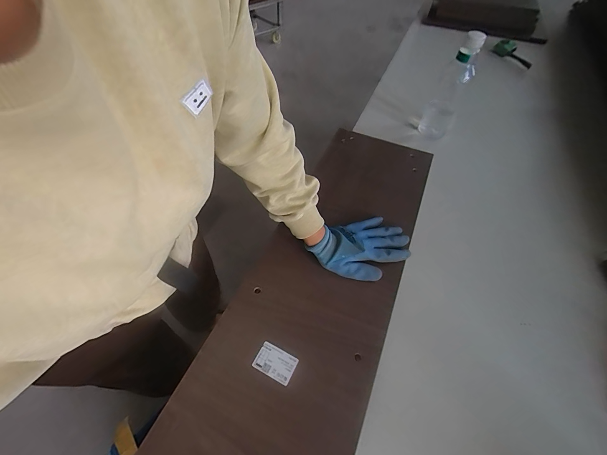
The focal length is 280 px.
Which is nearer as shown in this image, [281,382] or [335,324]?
[281,382]

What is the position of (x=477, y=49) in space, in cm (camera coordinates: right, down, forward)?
(39.8, -40.7, 64.7)

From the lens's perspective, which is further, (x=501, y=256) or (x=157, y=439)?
(x=501, y=256)

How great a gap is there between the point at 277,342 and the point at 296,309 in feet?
0.197

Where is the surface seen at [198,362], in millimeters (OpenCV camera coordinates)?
(-159, 205, 429)

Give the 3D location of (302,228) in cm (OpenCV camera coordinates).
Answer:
(-0.2, 0.2, 48.9)

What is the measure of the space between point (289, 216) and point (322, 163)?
305 mm

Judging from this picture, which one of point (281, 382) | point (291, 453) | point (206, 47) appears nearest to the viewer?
point (206, 47)

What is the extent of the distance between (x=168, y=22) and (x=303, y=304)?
1.351 feet

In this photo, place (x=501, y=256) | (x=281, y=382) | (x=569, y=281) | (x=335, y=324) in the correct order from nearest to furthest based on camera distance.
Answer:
(x=281, y=382) < (x=335, y=324) < (x=569, y=281) < (x=501, y=256)

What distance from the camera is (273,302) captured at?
1.601 feet

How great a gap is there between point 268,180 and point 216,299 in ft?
2.051

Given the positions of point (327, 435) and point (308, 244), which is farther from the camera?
point (308, 244)

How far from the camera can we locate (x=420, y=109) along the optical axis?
824 millimetres

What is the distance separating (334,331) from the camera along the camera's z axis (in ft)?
1.514

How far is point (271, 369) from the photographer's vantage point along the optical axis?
42.5 cm

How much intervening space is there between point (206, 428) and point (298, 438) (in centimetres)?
12.6

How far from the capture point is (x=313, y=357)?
1.442ft

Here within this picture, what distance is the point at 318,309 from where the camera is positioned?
1.581 feet

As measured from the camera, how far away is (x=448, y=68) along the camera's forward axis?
0.707 meters

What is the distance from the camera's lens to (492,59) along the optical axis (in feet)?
3.970

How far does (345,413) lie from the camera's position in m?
0.399

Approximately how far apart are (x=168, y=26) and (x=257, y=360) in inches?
16.38
